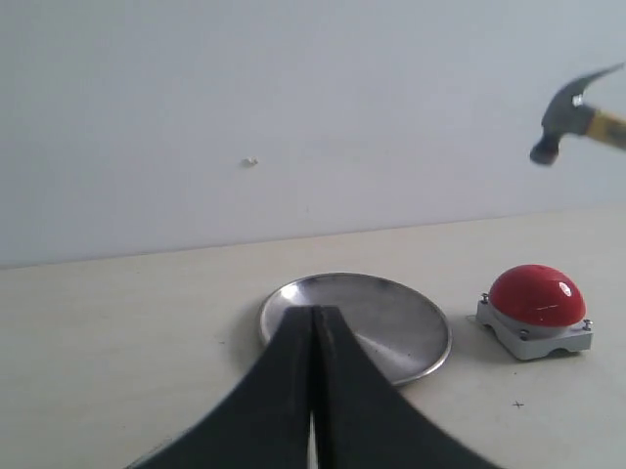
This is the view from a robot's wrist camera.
Distance, the point at (x=592, y=99) to the point at (x=38, y=270) in mm? Roughly is fine.
They're about 889 mm apart.
How far into the scene is the point at (x=33, y=204), counting from the camera in mm? Roughly is fine.
622 mm, roughly.
Looking at this photo, is the point at (x=308, y=267) or the point at (x=592, y=99) farther from where the picture was taken?
That would be the point at (x=592, y=99).
